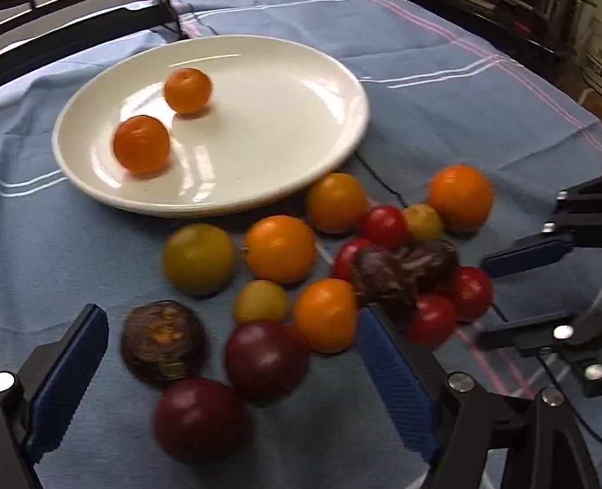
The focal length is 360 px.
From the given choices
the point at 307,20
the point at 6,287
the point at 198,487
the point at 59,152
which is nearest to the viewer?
the point at 198,487

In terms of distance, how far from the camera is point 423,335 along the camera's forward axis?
16.6cm

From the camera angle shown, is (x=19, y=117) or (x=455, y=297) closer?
(x=455, y=297)

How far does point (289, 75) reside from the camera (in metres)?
0.324

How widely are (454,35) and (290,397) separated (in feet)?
1.762

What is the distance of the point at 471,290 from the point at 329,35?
0.399 m

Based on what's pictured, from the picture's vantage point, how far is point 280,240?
18.3 centimetres

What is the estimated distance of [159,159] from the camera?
0.760 feet

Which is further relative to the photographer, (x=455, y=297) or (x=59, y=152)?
(x=59, y=152)

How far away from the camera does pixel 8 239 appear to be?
19.4cm

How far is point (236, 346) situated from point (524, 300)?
0.596ft

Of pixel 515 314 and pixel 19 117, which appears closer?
pixel 515 314

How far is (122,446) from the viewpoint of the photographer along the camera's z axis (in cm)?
13.5

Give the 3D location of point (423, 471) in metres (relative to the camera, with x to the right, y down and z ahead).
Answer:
(0.063, 0.107, 0.138)

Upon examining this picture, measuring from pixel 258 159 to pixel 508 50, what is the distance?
3.388 ft

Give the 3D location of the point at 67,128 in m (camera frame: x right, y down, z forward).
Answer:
(-0.186, -0.093, 0.233)

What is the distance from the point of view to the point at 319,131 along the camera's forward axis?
0.276 m

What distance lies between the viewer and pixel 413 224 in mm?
211

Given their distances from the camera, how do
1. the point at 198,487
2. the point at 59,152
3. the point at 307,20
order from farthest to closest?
the point at 307,20, the point at 59,152, the point at 198,487

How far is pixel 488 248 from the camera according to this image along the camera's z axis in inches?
8.83

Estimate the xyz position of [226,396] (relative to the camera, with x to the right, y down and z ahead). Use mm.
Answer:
(-28, 62, 135)

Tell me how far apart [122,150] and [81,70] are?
0.265m

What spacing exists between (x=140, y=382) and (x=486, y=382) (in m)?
0.182
